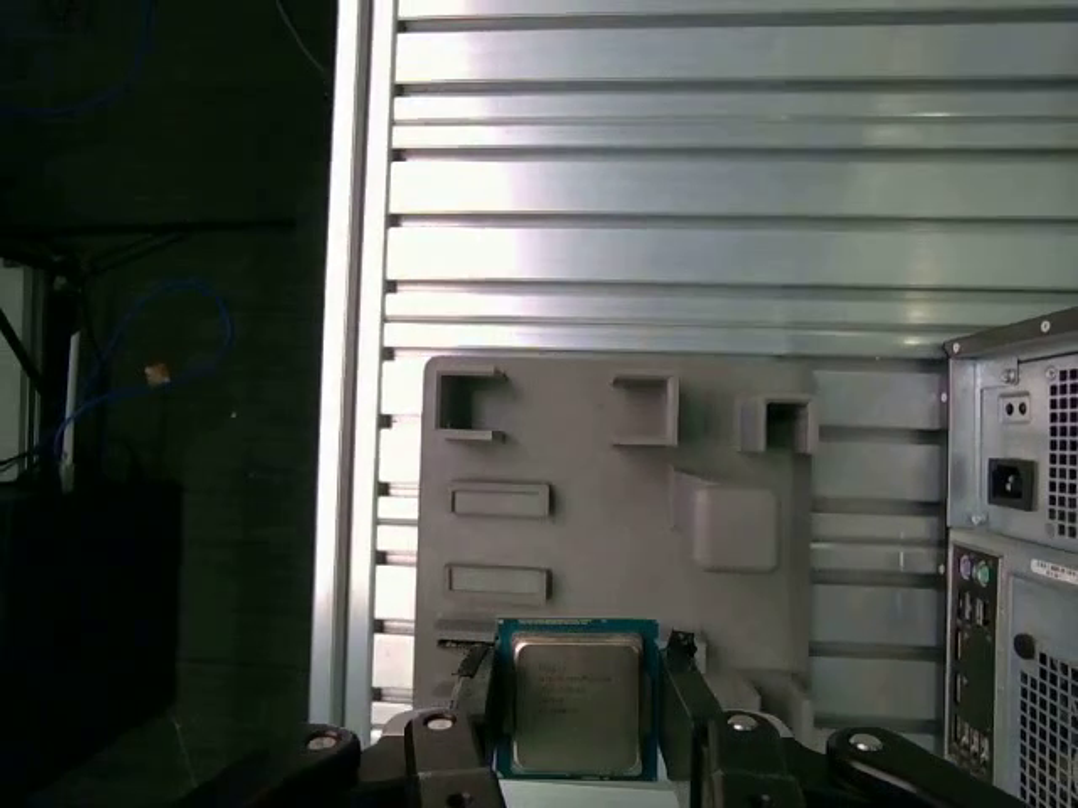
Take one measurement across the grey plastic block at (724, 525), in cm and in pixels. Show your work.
Real size: about 3.0 cm
Endpoints: (724, 483), (724, 571)
Size in the image = 571 - 483 = 88 px
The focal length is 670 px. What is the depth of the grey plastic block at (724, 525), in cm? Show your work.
Depth = focal length * real size / size in the image = 670 * 3.0 / 88 = 22.8 cm
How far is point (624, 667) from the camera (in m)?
0.150
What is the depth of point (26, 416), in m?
1.183
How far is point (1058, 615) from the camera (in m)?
0.270
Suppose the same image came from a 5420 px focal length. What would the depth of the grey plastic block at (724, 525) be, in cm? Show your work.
Depth = focal length * real size / size in the image = 5420 * 3.0 / 88 = 184.8 cm
